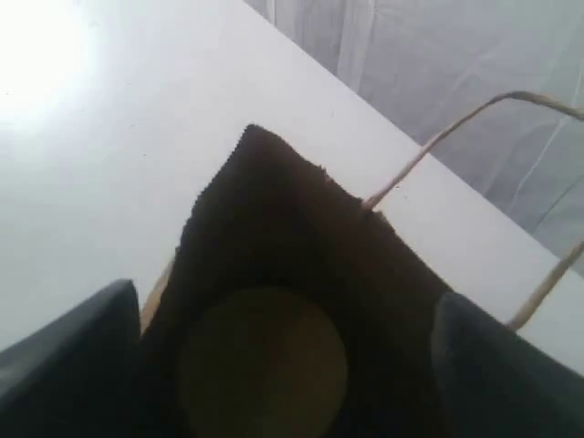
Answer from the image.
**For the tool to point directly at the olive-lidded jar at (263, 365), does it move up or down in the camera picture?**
down

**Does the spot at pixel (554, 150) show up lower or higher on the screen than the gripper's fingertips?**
higher

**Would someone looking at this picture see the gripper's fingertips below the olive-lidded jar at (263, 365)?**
no

